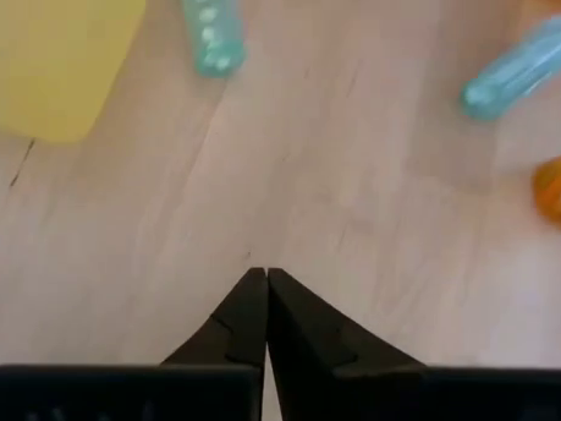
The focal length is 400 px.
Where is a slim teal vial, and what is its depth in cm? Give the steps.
Pixel: (550, 48)
Edges: (512, 49), (538, 86)
Apparent size = √((538 − 512)² + (86 − 49)²) = 45 px
True size ≈ 2.4 cm
Distance = focal length × true size / apparent size = 400 × 2.4 / 45 = 21.3 cm
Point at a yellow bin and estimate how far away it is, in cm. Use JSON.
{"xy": [12, 61], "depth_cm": 17.7}
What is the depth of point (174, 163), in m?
0.18
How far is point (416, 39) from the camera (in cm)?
22.0
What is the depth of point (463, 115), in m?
0.21
